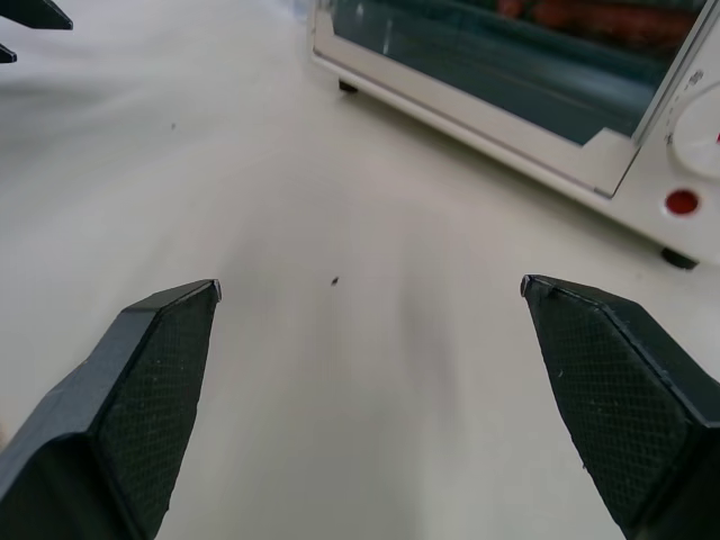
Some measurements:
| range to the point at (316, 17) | 0.34 metres |
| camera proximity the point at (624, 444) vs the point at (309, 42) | the point at (624, 444) |
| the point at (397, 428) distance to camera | 0.16 metres |
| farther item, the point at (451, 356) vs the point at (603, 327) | the point at (451, 356) |
